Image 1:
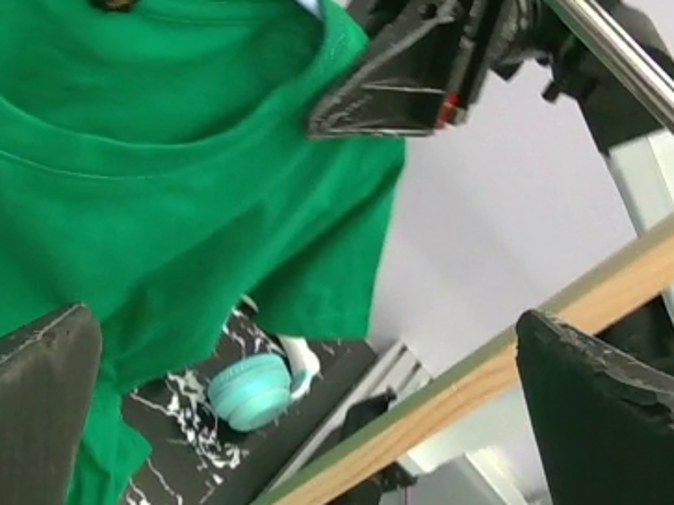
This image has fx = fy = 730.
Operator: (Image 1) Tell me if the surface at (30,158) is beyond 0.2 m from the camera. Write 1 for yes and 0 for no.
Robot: 1
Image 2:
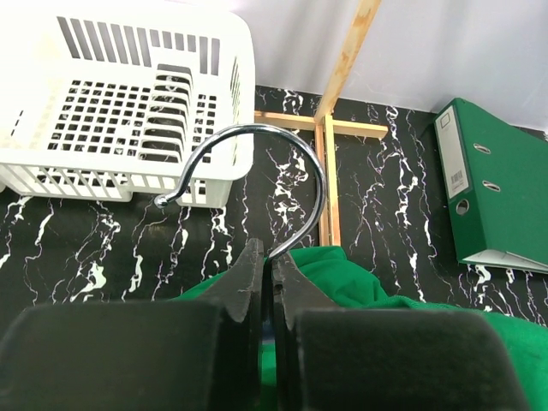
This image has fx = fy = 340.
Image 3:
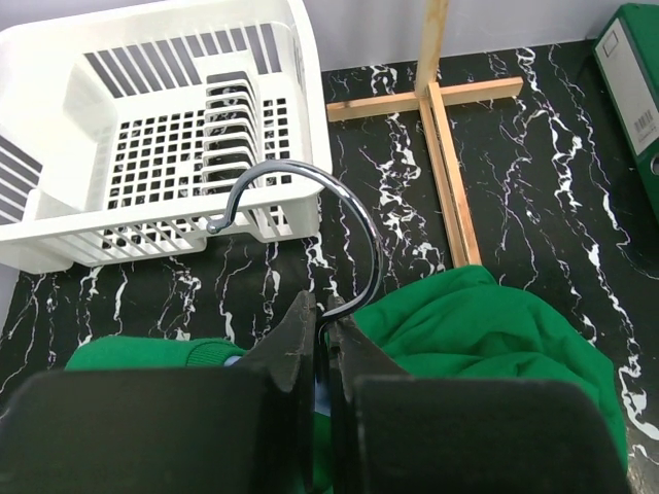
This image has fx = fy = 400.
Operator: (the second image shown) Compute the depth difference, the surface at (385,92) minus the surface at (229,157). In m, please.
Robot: By about 0.13 m.
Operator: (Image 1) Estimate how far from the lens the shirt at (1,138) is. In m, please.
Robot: I'd say 0.28 m.
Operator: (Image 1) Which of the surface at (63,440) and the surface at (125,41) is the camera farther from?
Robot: The surface at (125,41).
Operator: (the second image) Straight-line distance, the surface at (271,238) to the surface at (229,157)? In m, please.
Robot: Approximately 0.15 m.
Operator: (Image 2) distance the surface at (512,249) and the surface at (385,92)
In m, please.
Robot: My estimate is 0.37 m.
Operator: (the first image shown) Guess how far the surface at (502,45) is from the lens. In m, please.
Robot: 0.37 m from the camera.
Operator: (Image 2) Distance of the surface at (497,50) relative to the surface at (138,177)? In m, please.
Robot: ~0.64 m
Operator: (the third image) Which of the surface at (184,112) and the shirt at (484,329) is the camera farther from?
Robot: The surface at (184,112) is more distant.
